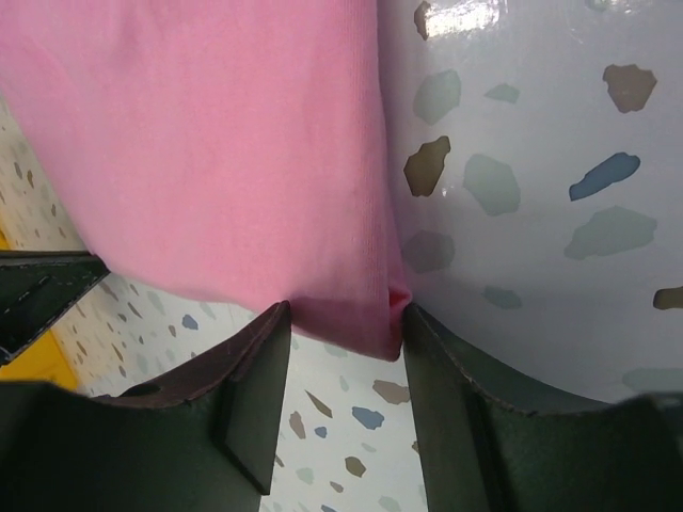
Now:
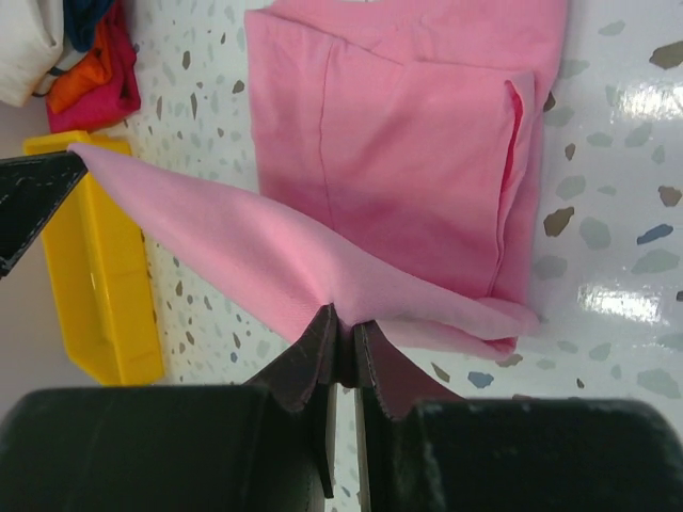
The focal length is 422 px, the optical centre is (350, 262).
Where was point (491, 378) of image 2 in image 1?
[381, 417]
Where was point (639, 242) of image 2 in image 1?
[572, 197]
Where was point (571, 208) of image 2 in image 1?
[444, 139]
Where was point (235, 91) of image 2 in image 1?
out of view
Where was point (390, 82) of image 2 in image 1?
out of view
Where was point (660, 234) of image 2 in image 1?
[612, 176]
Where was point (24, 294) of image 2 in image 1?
out of view
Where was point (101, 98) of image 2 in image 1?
out of view
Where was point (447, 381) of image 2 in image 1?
[330, 416]
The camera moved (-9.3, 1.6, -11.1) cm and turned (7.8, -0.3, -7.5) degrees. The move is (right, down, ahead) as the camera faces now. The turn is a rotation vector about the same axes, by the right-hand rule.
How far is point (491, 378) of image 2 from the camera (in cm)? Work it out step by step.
Match in image 1: (381, 417)
Lens distortion: small
Corrected for the turn = (381, 417) rotated by (-7.8, 0.3, 7.5) degrees = (360, 489)
Shift in x = 360 - 491 = -131 px
Pixels from centre = 360 - 350 = 10 px
Depth = (focal length * move right - pixels from centre * move ahead) / shift = (422 * (-9.3) - 10 * (-11.1)) / (-131) = (-3924.6 - (-111)) / (-131) = -3813.6 / (-131) = 29.1 cm
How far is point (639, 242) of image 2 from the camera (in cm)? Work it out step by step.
Match in image 1: (572, 197)
Lens distortion: small
Corrected for the turn = (572, 197) rotated by (-7.8, 0.3, 7.5) degrees = (576, 284)
Shift in x = 576 - 639 = -63 px
Pixels from centre = 576 - 350 = 226 px
Depth = (focal length * move right - pixels from centre * move ahead) / shift = (422 * (-9.3) - 226 * (-11.1)) / (-63) = (-3924.6 - (-2508.6)) / (-63) = -1416 / (-63) = 22.5 cm
